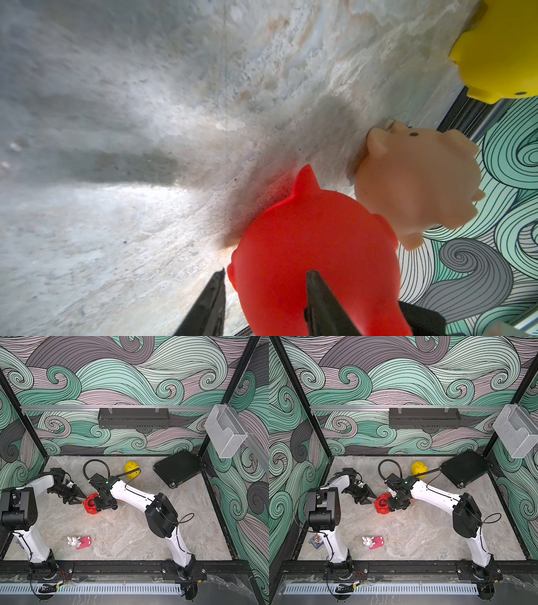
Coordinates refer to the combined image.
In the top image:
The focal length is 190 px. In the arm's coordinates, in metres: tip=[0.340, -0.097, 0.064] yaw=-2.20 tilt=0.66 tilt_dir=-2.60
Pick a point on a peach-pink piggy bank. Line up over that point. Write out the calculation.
Peach-pink piggy bank: at (416, 180)
Going straight down, the gripper lands at: (219, 205)
Error right in the image ~ 0.170 m
Error up in the image ~ -0.023 m (as if seen from straight overhead; perspective puts the point's pixel above the landing spot)
Image right, in the arm's axes = (cos(yaw), sin(yaw)) = (cos(-2.20), sin(-2.20)) = (-0.589, -0.808)
Image up, in the arm's axes = (-sin(yaw), cos(yaw)) = (0.808, -0.589)
Move = error right * image right + error up * image up = 0.170 * (-0.589, -0.808) + (-0.023) * (0.808, -0.589) = (-0.119, -0.124) m
Goal = tip + move = (0.340, -0.097) + (-0.119, -0.124) = (0.221, -0.221) m
Length of the move = sqrt((-0.119)**2 + (-0.124)**2) = 0.172 m
Lined up before moving (within 0.02 m)? 0.172 >= 0.02, so no
